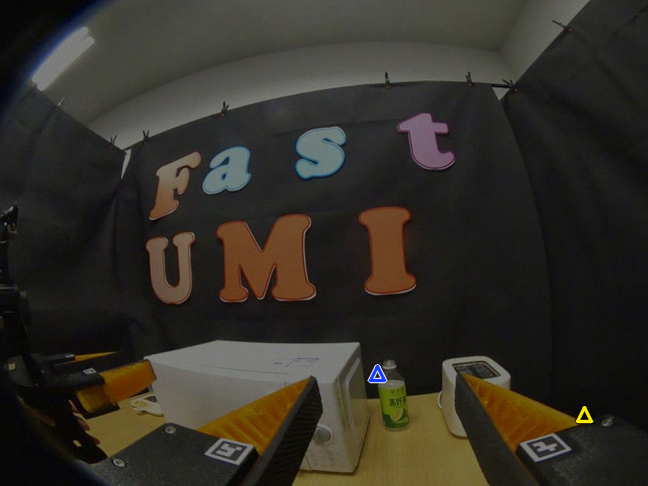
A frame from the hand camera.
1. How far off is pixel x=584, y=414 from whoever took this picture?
about 39.4 cm
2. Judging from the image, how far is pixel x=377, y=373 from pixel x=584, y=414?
about 71.8 cm
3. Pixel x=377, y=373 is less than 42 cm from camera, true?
no
